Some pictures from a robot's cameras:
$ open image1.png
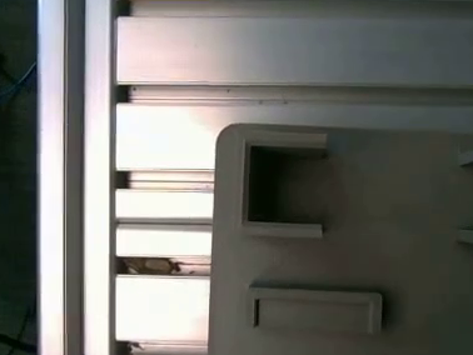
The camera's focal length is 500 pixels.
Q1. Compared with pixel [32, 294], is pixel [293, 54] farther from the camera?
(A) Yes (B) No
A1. (B)

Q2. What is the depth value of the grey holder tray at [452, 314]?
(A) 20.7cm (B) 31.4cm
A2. (A)

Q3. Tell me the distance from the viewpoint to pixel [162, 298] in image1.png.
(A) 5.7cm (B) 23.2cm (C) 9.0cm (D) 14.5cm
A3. (B)

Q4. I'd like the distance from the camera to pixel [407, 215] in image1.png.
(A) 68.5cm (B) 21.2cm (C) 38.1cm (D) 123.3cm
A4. (B)

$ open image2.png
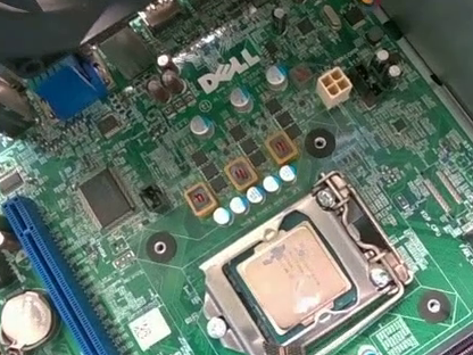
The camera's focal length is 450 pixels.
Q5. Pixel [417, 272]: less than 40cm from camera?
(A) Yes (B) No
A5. (A)

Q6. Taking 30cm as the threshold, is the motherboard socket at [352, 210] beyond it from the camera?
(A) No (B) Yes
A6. (A)

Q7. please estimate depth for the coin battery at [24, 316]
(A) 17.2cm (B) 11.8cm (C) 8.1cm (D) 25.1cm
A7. (A)

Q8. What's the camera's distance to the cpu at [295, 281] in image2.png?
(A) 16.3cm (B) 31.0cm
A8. (A)

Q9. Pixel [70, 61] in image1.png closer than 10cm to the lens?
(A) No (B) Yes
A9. (A)

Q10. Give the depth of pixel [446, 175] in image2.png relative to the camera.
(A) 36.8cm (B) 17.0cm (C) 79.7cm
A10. (B)

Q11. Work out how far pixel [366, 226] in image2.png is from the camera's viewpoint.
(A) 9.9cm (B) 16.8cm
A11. (B)

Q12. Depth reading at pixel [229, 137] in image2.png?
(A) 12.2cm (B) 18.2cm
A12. (B)

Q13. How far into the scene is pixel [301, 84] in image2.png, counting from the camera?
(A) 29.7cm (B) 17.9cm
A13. (B)

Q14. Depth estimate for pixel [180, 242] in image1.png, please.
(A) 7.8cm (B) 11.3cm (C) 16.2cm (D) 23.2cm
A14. (D)

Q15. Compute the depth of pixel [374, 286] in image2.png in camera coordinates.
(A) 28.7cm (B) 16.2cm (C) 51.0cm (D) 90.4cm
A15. (B)

